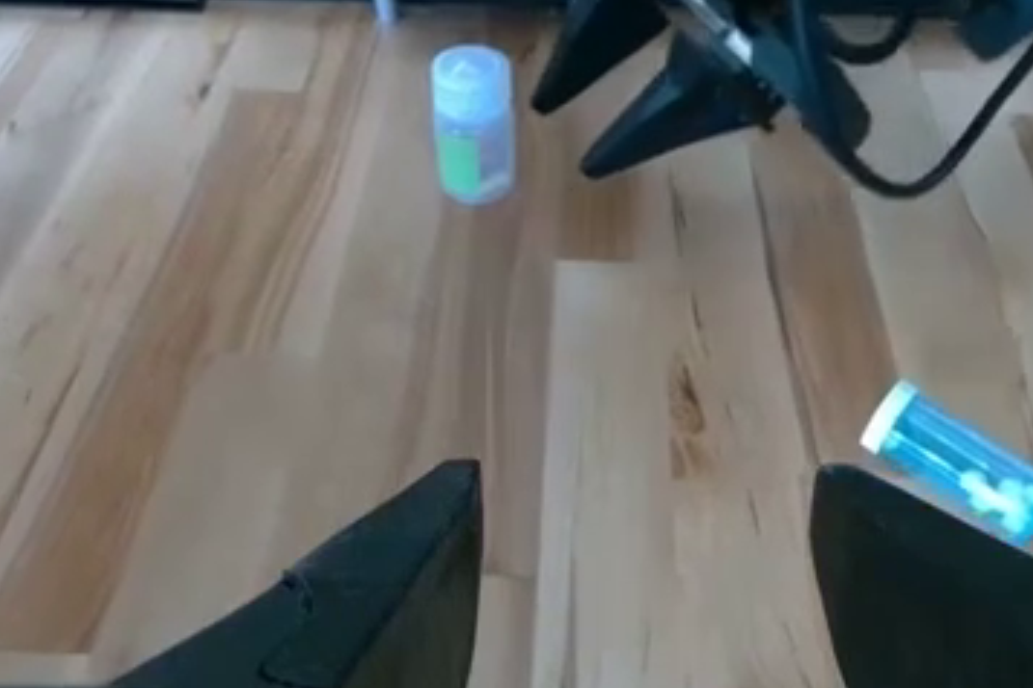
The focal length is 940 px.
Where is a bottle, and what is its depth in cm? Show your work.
Pixel: (473, 111)
Edges: (469, 46), (478, 202)
Size in pixels = sqrt((478 - 469)**2 + (202 - 46)**2) = 156 px
Real size ~ 6.5 cm
Distance from the camera = focal length * real size / size in pixels = 940 * 6.5 / 156 = 39.2 cm
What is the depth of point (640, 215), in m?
0.41
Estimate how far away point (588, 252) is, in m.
0.39
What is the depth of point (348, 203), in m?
0.41
